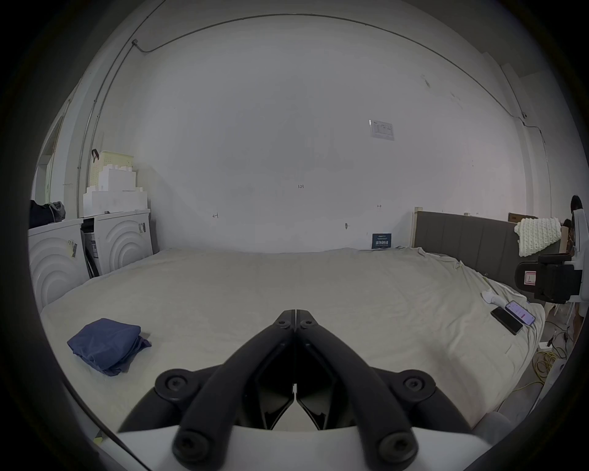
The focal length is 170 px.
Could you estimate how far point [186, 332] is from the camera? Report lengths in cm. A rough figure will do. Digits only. 36
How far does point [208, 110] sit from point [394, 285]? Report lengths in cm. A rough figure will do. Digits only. 173
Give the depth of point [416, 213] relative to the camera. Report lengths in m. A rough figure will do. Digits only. 1.16
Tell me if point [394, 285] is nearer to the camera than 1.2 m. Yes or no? Yes
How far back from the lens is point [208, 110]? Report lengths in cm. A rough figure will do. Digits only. 107
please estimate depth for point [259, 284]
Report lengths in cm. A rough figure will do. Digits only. 68
